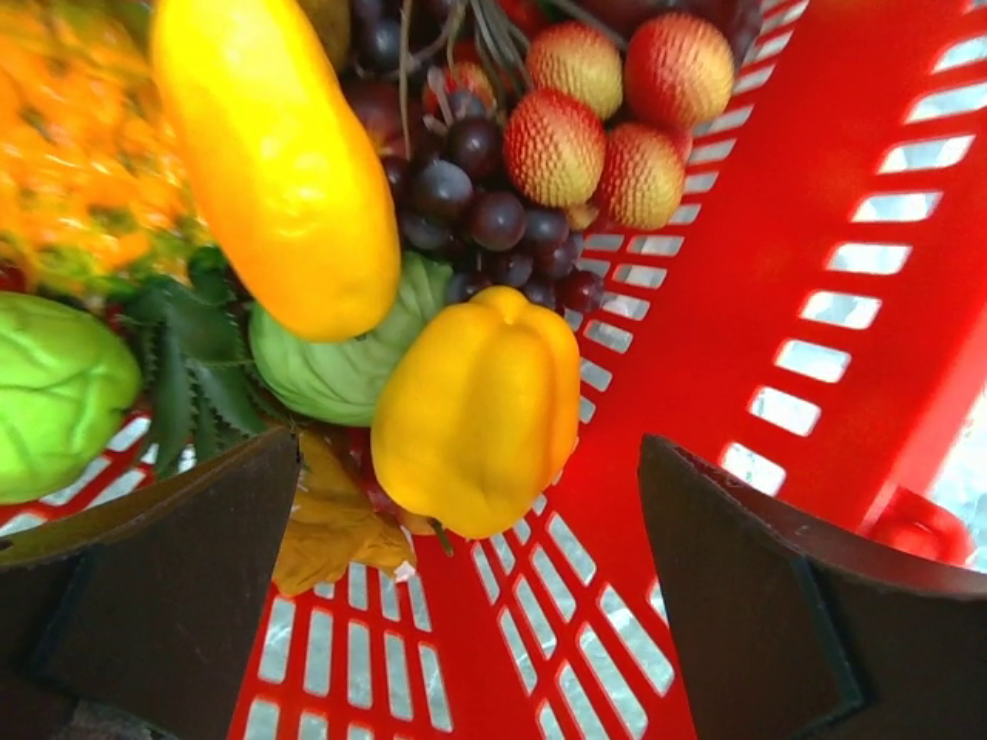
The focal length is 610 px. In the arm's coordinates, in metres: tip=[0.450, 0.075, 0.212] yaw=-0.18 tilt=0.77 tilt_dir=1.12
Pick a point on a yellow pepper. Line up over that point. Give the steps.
Yellow pepper: at (478, 386)
Where the gripper would land: (433, 401)
Gap right in the image ≈ 0.013 m
Gap up in the image ≈ 0.006 m
Image right, in the arm's axes = (cos(yaw), sin(yaw)) = (cos(-0.18), sin(-0.18)) = (0.984, -0.179)
Image up, in the arm's axes = (-sin(yaw), cos(yaw)) = (0.179, 0.984)
Move = gap right × image right + gap up × image up = 0.013 × (0.984, -0.179) + 0.006 × (0.179, 0.984) = (0.014, 0.004) m
New position = tip + move = (0.450, 0.075) + (0.014, 0.004) = (0.464, 0.079) m
Length of the move = √(0.014² + 0.004²) = 0.015 m
Lined up to begin with (within 0.02 m)? 0.015 < 0.02, so yes
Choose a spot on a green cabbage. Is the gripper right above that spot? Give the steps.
Green cabbage: at (332, 370)
Where the gripper would land: (433, 401)
Gap right in the image ≈ -0.035 m
Gap up in the image ≈ 0.006 m
Image right, in the arm's axes = (cos(yaw), sin(yaw)) = (cos(-0.18), sin(-0.18)) = (0.984, -0.179)
Image up, in the arm's axes = (-sin(yaw), cos(yaw)) = (0.179, 0.984)
Move = gap right × image right + gap up × image up = -0.035 × (0.984, -0.179) + 0.006 × (0.179, 0.984) = (-0.033, 0.012) m
New position = tip + move = (0.450, 0.075) + (-0.033, 0.012) = (0.417, 0.087) m
Length of the move = √((-0.033)² + 0.012²) = 0.035 m
Lined up (within 0.02 m)? 0.035 ≥ 0.02, so no
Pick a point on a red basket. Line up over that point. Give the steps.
Red basket: at (802, 309)
Where the gripper would land: (433, 401)
Gap right in the image ≈ 0.101 m
Gap up in the image ≈ 0.034 m
Image right, in the arm's axes = (cos(yaw), sin(yaw)) = (cos(-0.18), sin(-0.18)) = (0.984, -0.179)
Image up, in the arm's axes = (-sin(yaw), cos(yaw)) = (0.179, 0.984)
Move = gap right × image right + gap up × image up = 0.101 × (0.984, -0.179) + 0.034 × (0.179, 0.984) = (0.105, 0.015) m
New position = tip + move = (0.450, 0.075) + (0.105, 0.015) = (0.555, 0.090) m
Length of the move = √(0.105² + 0.015²) = 0.106 m
Lined up to begin with (within 0.02 m)? 0.106 ≥ 0.02, so no
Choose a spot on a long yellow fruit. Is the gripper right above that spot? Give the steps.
Long yellow fruit: at (278, 154)
Where the gripper would land: (433, 401)
Gap right in the image ≈ -0.046 m
Gap up in the image ≈ 0.076 m
Image right, in the arm's axes = (cos(yaw), sin(yaw)) = (cos(-0.18), sin(-0.18)) = (0.984, -0.179)
Image up, in the arm's axes = (-sin(yaw), cos(yaw)) = (0.179, 0.984)
Move = gap right × image right + gap up × image up = -0.046 × (0.984, -0.179) + 0.076 × (0.179, 0.984) = (-0.032, 0.083) m
New position = tip + move = (0.450, 0.075) + (-0.032, 0.083) = (0.418, 0.158) m
Length of the move = √((-0.032)² + 0.083²) = 0.089 m
Lined up (within 0.02 m)? 0.089 ≥ 0.02, so no
